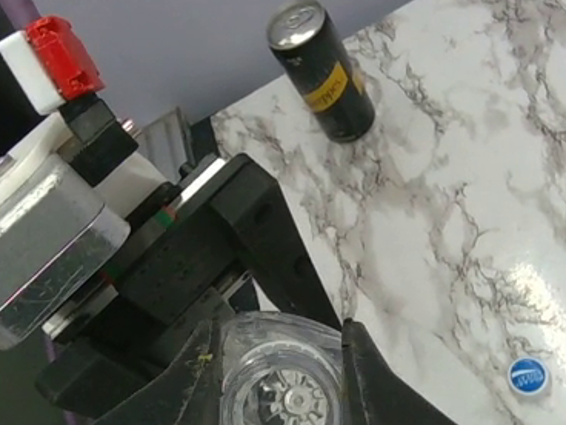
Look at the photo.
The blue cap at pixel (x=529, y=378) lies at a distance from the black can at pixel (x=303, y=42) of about 31 cm.
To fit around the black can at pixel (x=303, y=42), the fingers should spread 5 cm.
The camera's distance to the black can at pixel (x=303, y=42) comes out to 49 cm.
